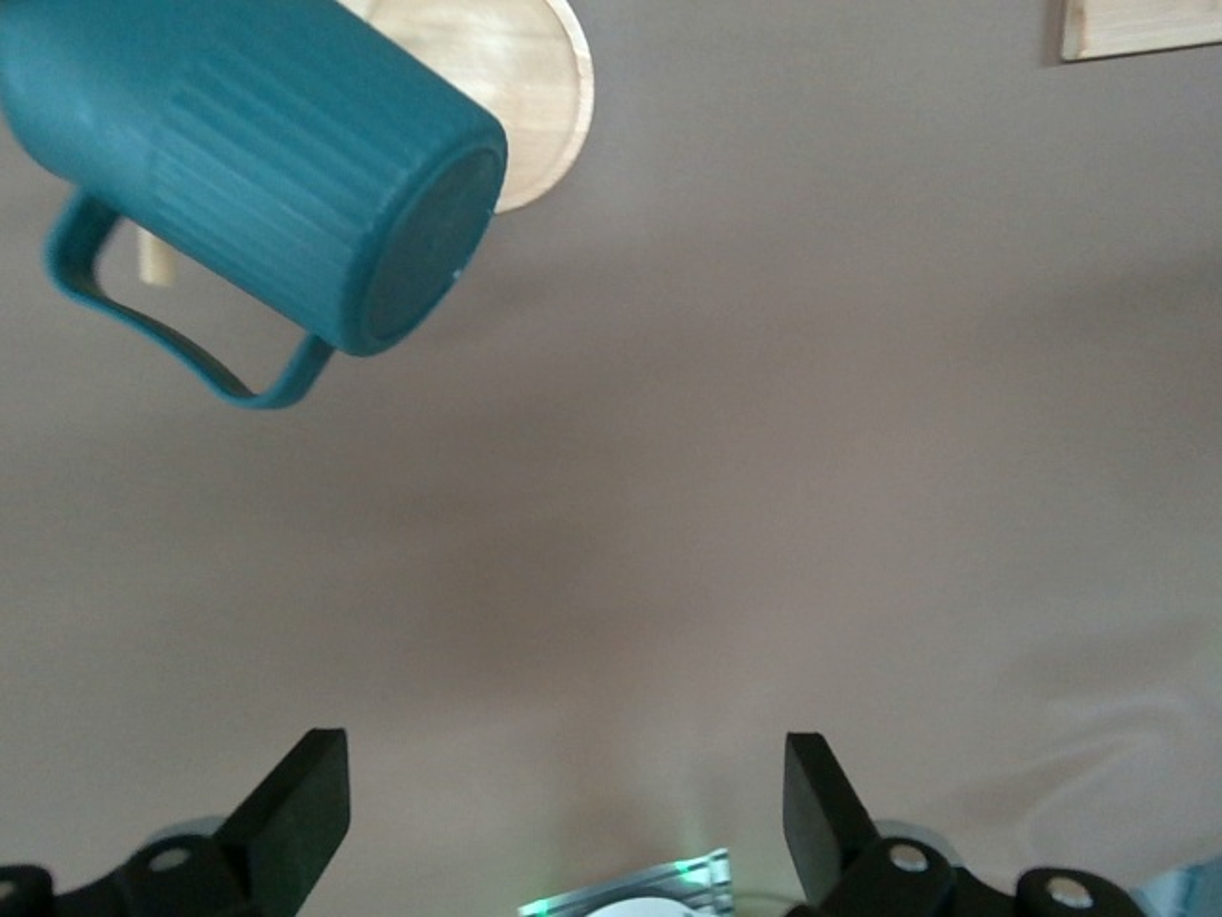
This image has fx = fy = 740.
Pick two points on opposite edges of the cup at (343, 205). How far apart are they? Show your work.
True size ≈ 11.1 cm
Edge pixels: (67, 205), (497, 205)
Size in pixels = 497 − 67 = 430 px
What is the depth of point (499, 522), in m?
0.513
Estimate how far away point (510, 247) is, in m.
0.447
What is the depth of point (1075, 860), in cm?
81.7
